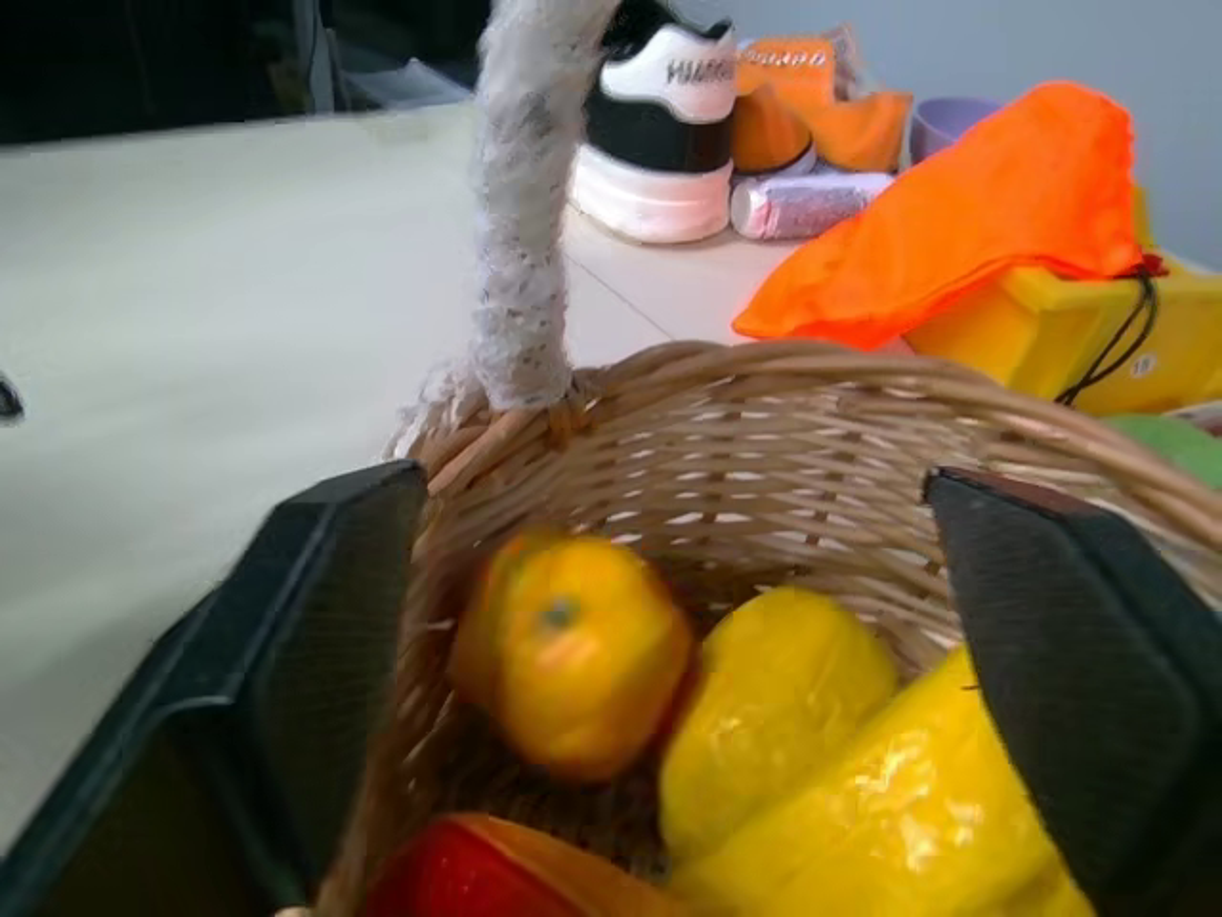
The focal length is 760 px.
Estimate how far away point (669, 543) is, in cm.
20.8
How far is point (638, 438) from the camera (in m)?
0.19
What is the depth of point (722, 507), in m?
0.21
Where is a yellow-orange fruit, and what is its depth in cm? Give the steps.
Location: (568, 656)
Opposite edges: (519, 753), (623, 547)
Size in pixels = sqrt((623 - 519)**2 + (753 - 547)**2) = 231 px
Actual size ~ 5.0 cm
Distance from the camera = focal length * actual size / size in pixels = 760 * 5.0 / 231 = 16.5 cm
